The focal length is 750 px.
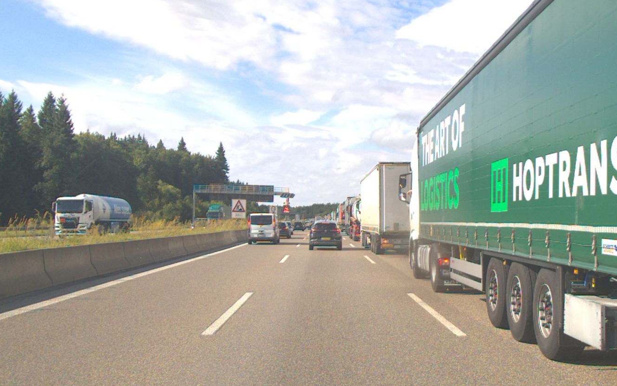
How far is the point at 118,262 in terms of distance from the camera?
23.7 meters

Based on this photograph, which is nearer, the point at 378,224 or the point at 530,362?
the point at 530,362

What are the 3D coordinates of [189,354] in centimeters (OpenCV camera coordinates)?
(-140, 180, 878)

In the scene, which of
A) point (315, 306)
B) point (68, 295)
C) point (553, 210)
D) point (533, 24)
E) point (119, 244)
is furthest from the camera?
point (119, 244)

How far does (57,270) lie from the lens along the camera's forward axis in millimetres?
18447

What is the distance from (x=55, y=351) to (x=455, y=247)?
8.13m

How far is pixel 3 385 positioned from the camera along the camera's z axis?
714cm

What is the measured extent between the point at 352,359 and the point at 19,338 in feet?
15.6

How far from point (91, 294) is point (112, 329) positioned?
17.7 ft

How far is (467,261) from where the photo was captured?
15.1 metres

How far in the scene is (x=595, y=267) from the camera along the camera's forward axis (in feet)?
21.7

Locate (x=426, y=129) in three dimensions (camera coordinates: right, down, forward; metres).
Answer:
(2.94, -1.51, 18.58)

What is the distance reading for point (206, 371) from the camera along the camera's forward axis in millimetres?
7723

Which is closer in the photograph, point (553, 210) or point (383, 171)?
point (553, 210)

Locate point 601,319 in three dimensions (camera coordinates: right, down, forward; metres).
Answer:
(2.70, 1.11, 6.75)

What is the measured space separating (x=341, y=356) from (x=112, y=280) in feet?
40.2

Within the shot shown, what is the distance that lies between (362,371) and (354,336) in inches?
97.0

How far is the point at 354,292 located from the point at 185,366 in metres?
8.68

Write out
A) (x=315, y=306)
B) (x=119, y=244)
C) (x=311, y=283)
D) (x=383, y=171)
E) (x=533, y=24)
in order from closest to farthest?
(x=533, y=24)
(x=315, y=306)
(x=311, y=283)
(x=119, y=244)
(x=383, y=171)

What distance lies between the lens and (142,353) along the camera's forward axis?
885cm

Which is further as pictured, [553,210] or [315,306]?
[315,306]

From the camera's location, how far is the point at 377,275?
2147 centimetres

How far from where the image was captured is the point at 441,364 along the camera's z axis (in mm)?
8065
